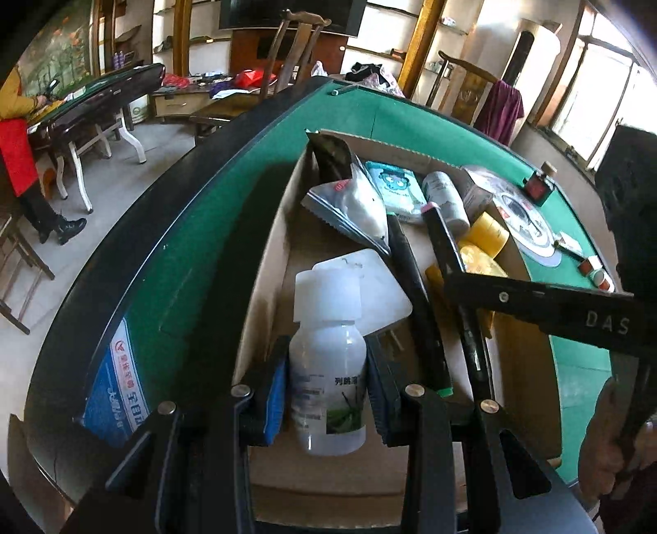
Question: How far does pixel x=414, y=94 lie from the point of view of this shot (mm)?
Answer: about 1624 mm

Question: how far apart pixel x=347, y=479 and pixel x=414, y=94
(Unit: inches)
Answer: about 92.5 in

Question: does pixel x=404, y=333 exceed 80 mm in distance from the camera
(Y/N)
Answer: Y

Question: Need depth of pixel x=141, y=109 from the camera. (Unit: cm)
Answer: about 161.8 cm

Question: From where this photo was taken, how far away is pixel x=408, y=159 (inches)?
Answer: about 9.5 in

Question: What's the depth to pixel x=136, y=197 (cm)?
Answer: about 115.4 cm

